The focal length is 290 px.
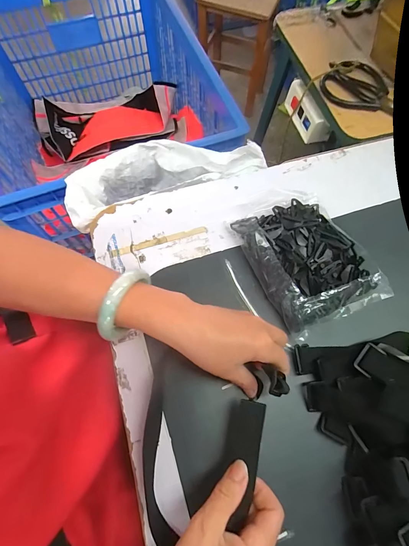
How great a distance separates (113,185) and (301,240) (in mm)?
437

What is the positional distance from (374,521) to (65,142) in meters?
1.25

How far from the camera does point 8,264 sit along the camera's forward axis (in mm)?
251

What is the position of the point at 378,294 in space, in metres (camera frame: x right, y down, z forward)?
(0.211, 0.026, 0.349)

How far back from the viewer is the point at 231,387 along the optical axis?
32.4 centimetres

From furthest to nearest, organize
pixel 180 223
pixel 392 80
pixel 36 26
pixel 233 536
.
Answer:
1. pixel 36 26
2. pixel 392 80
3. pixel 180 223
4. pixel 233 536

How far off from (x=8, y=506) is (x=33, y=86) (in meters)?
1.30

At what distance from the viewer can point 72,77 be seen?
109.9 cm

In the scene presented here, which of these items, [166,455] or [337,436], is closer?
[337,436]

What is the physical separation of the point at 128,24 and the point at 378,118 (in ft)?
3.43

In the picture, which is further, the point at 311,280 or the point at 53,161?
the point at 53,161

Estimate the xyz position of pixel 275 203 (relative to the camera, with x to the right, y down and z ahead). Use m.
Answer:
(0.094, -0.093, 0.384)

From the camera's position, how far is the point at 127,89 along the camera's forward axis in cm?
117.8

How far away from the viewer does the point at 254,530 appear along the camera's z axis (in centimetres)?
22.7

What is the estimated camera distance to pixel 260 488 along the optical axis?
0.842 feet

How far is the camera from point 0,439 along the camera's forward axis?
0.23 metres

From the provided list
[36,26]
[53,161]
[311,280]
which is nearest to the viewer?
[311,280]

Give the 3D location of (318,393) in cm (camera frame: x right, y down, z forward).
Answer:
(12.3, 13.1, 31.2)

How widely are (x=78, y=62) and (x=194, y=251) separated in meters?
1.11

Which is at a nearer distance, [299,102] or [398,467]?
[398,467]

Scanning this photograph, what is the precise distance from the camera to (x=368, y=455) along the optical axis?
0.939 feet

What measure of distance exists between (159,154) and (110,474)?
56.4cm

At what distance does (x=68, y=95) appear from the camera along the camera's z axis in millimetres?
1140
